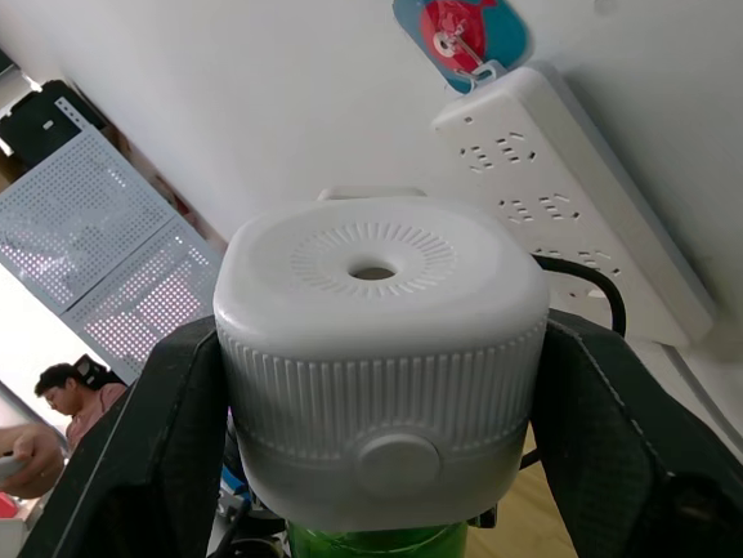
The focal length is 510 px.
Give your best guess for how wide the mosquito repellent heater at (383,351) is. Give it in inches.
1.9 inches
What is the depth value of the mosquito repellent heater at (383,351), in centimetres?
7.1 centimetres
